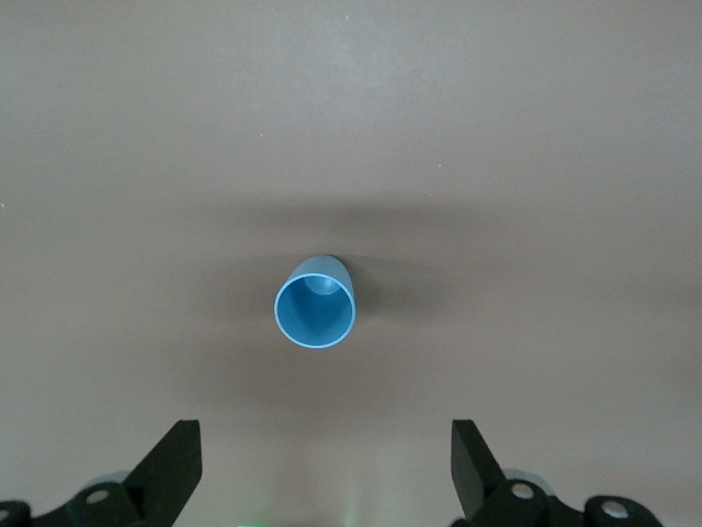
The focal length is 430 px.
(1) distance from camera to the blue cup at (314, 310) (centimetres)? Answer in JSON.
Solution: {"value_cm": 49.7}
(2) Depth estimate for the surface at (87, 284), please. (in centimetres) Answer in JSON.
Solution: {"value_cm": 50.9}
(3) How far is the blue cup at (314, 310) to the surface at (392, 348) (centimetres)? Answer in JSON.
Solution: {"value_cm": 11.5}
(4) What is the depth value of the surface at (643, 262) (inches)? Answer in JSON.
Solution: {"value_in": 19.5}
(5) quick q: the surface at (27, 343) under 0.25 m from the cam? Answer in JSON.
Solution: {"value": false}
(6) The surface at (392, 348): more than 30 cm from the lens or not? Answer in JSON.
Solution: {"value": true}
